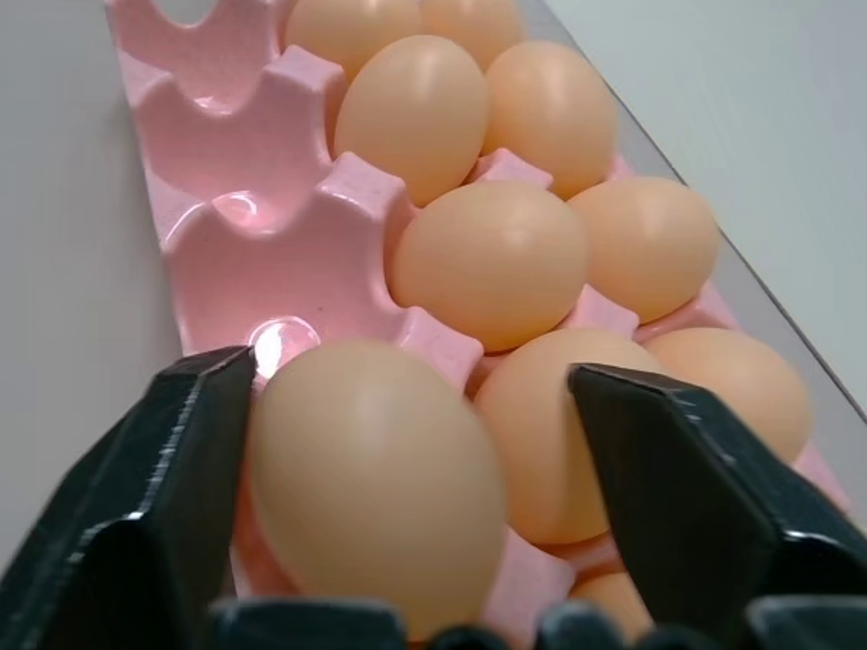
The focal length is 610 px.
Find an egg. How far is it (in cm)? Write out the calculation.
Position in the image: (414, 109)
Opposite edges: (359, 74), (478, 152)
Span in the image = sqrt((478 - 359)^2 + (152 - 74)^2) = 142 px
Real span: about 3.6 cm
Depth = focal length * real span / span in the image = 610 * 3.6 / 142 = 15.5 cm
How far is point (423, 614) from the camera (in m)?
0.085
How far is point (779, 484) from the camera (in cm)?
6.3
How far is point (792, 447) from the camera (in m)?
0.121
